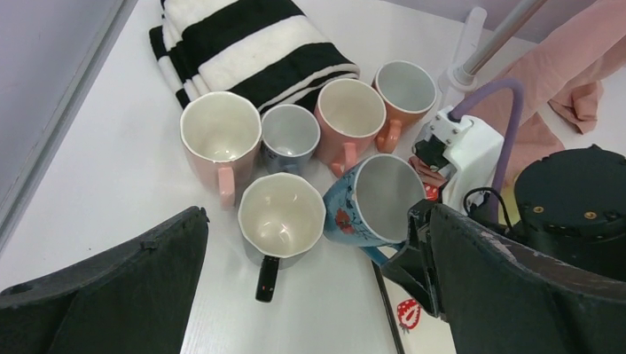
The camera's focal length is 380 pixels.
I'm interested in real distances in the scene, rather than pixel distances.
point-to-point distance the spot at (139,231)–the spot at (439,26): 58.9 centimeters.
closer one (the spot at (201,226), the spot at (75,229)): The spot at (201,226).
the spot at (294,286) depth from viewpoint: 44.5 centimeters.
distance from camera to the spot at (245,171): 42.3 centimeters.
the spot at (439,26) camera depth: 67.5 centimeters.
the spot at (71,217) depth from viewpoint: 43.4 centimeters.
